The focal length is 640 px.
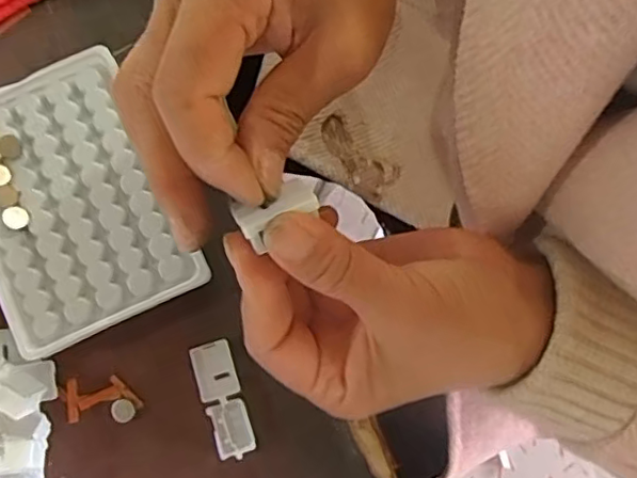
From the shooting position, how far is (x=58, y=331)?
300 mm

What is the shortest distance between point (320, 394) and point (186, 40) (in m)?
0.130

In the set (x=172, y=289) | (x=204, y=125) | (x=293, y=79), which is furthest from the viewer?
(x=172, y=289)

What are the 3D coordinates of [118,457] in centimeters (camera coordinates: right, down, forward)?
(-9.9, 10.9, 31.6)

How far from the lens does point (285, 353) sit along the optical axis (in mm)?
228

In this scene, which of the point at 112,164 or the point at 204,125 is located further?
the point at 112,164

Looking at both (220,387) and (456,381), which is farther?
(220,387)

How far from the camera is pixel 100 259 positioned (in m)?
0.307

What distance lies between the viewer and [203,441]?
1.040 ft

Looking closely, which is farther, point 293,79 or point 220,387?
point 220,387

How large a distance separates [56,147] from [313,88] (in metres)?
0.165

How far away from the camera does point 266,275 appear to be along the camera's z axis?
0.214 metres

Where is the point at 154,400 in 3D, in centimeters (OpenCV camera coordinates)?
(-8.3, 8.2, 32.2)

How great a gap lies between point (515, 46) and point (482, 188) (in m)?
0.061

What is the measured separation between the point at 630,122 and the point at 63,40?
11.25 inches

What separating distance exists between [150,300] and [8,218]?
0.078 m

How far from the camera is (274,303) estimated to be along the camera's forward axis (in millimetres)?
219

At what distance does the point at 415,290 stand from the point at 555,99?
7.7cm

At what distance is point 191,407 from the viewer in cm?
32.0

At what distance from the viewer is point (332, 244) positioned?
0.210 m

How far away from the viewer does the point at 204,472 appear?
31.5 cm

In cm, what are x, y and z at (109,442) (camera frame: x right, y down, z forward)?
(-10.5, 10.2, 31.7)

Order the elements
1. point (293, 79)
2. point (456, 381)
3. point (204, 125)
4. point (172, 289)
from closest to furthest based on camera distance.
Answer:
point (204, 125) < point (293, 79) < point (456, 381) < point (172, 289)
